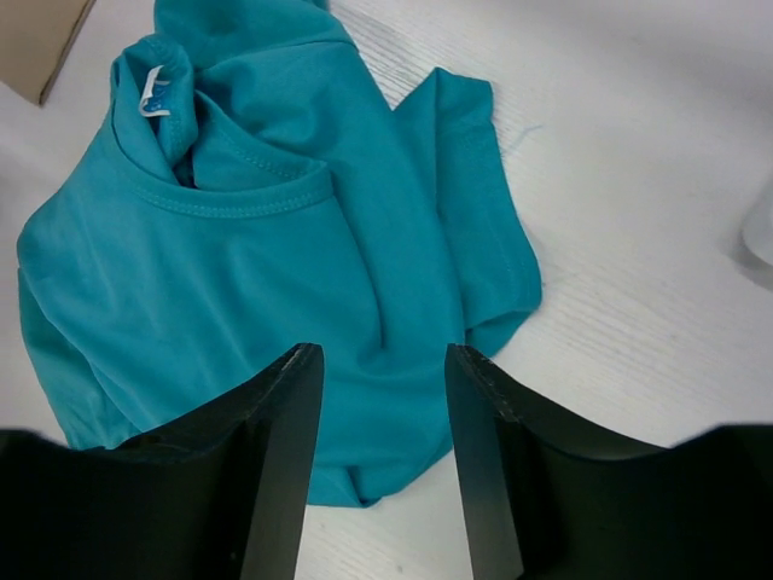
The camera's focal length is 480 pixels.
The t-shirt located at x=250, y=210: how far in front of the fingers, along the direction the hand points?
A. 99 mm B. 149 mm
A
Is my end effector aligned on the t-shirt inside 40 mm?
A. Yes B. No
B
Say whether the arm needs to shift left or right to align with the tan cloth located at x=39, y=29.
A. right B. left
B
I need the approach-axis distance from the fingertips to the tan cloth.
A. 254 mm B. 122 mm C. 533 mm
A
